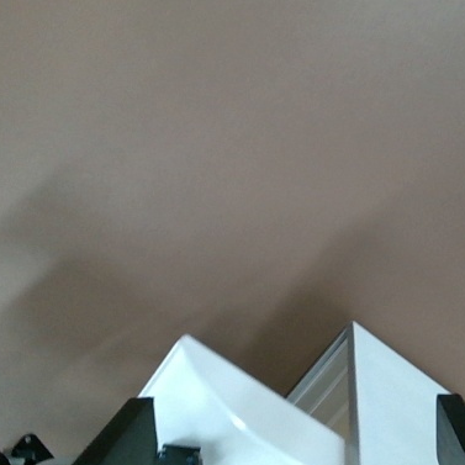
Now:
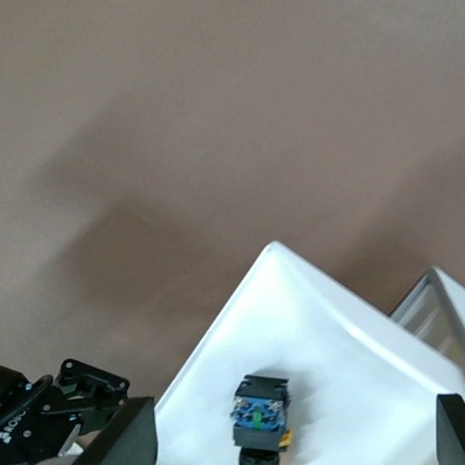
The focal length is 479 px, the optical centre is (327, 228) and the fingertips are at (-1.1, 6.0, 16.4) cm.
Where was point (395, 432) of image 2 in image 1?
out of view
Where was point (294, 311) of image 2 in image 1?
[202, 394]
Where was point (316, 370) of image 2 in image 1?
[223, 440]
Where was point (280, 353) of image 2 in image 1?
[194, 425]
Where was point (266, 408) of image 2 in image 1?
out of view
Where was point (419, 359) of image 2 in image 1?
[298, 444]
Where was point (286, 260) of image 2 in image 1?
[193, 355]
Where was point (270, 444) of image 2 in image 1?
out of view
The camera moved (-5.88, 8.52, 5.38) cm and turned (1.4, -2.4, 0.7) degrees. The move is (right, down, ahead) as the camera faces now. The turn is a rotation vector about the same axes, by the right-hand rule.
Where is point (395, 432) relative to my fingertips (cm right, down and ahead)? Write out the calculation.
Match in image 1: out of view, so can't triangulate
Estimated depth ≈ 33.8 cm
Right of the camera = (x - centre x) * depth / focal length = (395 - 327) * 33.8 / 479 = 4.8 cm
Down from the camera = (y - centre y) * depth / focal length = (432 - 228) * 33.8 / 479 = 14.4 cm
From the fingertips = (right, down, depth) - fingertips = (4.8, 14.4, 33.8) - (-1.1, 6.0, 16.4) = (5.9, 8.4, 17.4) cm
Would the fingertips close on that exact spot? no
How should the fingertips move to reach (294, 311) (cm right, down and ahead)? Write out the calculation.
Match in image 1: (202, 394)
Lens distortion: small
Without the rotation = (202, 394) rotated by (-1.4, 2.4, -0.7) degrees = (224, 407)
Disparity in y = 407 - 311 = 96 px
Pixels from centre = 407 - 228 = 179 px
Depth = (focal length * move down - pixels from centre * move ahead) / disparity = (479 * 8.52 - 179 * 5.38) / 96 = (4081.08 - 963.02) / 96 = 3118.06 / 96 = 32.5 cm
Right of the camera = (x - centre x) * depth / focal length = (294 - 327) * 32.5 / 479 = -2.2 cm
Down from the camera = (y - centre y) * depth / focal length = (311 - 228) * 32.5 / 479 = 5.6 cm
From the fingertips = (right, down, depth) - fingertips = (-2.2, 5.6, 32.5) - (-1.1, 6.0, 16.4) = (-1.1, -0.4, 16.1) cm
Would the fingertips close on that exact spot? no
